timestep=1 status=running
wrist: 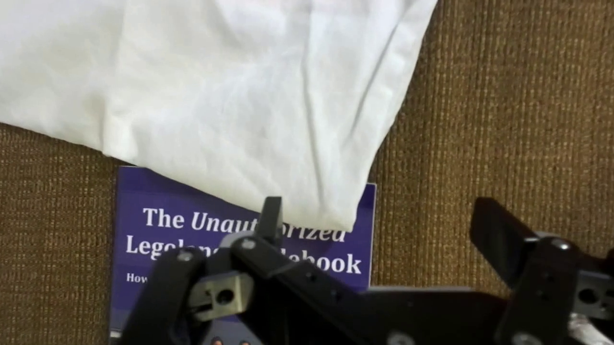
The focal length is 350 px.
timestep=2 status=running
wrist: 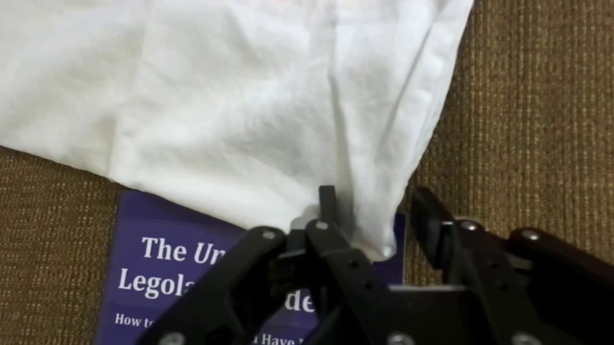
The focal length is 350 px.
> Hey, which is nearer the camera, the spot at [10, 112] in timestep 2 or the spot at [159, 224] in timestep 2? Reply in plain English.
Comparing how far the spot at [10, 112] in timestep 2 and the spot at [159, 224] in timestep 2 are from the camera, the nearer is the spot at [159, 224] in timestep 2.
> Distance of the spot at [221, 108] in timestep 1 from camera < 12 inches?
yes
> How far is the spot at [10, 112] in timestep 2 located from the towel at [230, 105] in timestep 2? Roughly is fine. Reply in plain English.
Between the spot at [10, 112] in timestep 2 and the towel at [230, 105] in timestep 2, the distance is 6 inches.
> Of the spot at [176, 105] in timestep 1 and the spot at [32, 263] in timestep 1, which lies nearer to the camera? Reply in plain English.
Between the spot at [176, 105] in timestep 1 and the spot at [32, 263] in timestep 1, the one closer to the camera is the spot at [176, 105] in timestep 1.
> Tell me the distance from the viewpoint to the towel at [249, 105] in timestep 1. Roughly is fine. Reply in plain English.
From the look of it, the towel at [249, 105] in timestep 1 is 8 inches from the camera.
